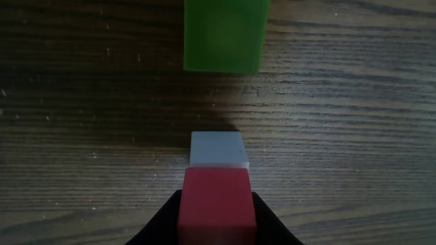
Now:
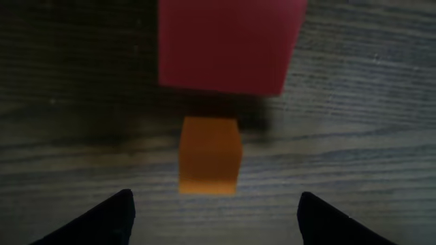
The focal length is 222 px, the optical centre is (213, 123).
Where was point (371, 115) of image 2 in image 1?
[332, 199]
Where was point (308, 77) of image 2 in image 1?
[281, 181]
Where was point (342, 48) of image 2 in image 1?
[302, 164]
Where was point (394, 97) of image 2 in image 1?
[346, 188]
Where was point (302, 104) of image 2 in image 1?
[278, 197]
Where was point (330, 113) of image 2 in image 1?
[300, 200]
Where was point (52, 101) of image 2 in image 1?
[94, 208]
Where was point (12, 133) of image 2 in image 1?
[62, 230]
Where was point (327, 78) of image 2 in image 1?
[294, 181]
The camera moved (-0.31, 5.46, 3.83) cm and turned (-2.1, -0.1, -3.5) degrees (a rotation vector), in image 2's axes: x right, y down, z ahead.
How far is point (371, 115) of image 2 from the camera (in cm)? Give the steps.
In image 1: (332, 199)
Lens distortion: small
With the camera's turn undone = (332, 199) rotated by (2.1, 0.1, 3.5) degrees = (326, 197)
Parallax in y = 197 - 115 = 82 px
Pixels from centre = 197 - 123 = 74 px
Depth = (focal length * move down - pixels from centre * move ahead) / parallax = (222 * 5.46 - 74 * 3.83) / 82 = (1212.12 - 283.42) / 82 = 928.7 / 82 = 11.3 cm
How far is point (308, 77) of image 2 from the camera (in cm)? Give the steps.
In image 1: (281, 181)
Lens distortion: small
With the camera's turn undone = (281, 181) rotated by (2.1, 0.1, 3.5) degrees = (277, 176)
Parallax in y = 176 - 77 = 99 px
Pixels from centre = 176 - 123 = 53 px
Depth = (focal length * move down - pixels from centre * move ahead) / parallax = (222 * 5.46 - 53 * 3.83) / 99 = (1212.12 - 202.99) / 99 = 1009.13 / 99 = 10.2 cm
